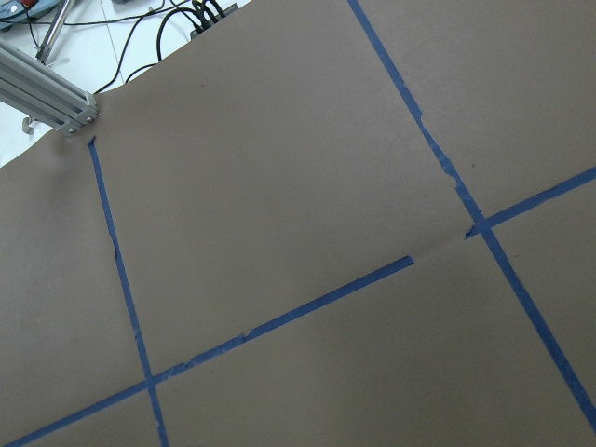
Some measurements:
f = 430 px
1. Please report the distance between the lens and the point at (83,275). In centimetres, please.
56.3 cm
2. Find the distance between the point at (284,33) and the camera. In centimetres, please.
53.9 cm
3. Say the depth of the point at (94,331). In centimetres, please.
53.6 cm
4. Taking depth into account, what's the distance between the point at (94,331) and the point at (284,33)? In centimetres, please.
44.1 cm
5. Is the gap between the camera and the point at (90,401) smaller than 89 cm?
Yes
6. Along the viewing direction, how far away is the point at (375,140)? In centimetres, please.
46.3 cm
